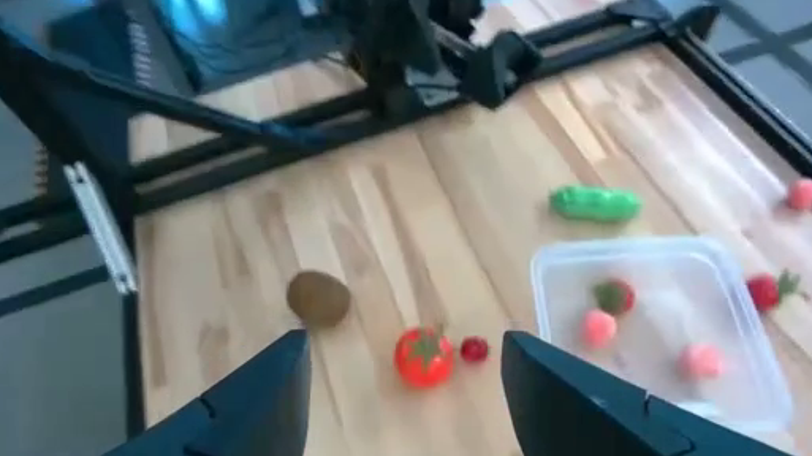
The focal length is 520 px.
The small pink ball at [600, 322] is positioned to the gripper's right.
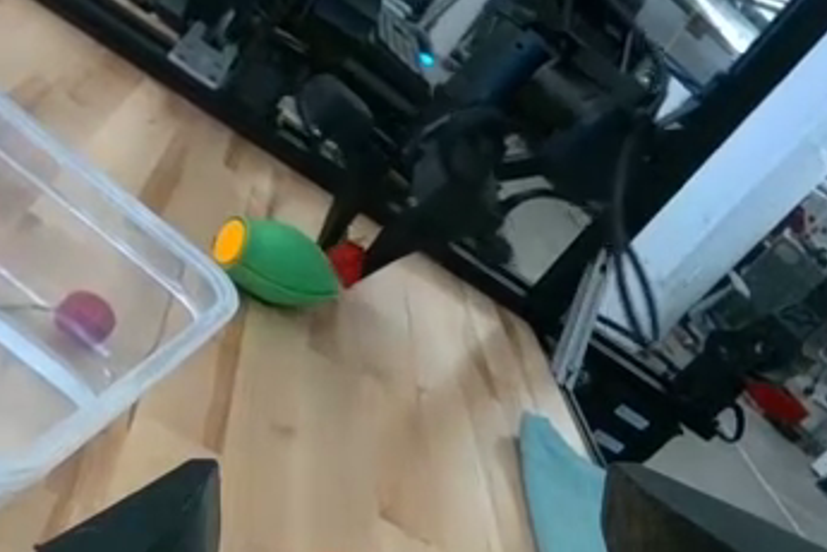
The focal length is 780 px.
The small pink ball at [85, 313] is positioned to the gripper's left.
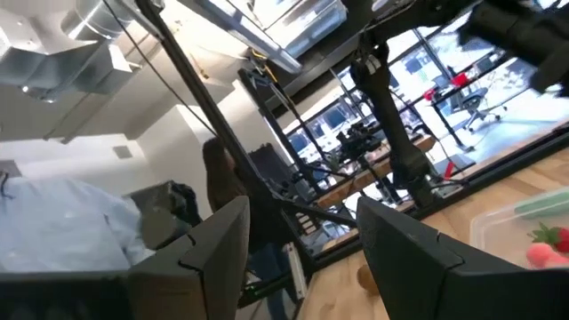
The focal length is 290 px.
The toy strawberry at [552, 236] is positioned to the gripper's right.
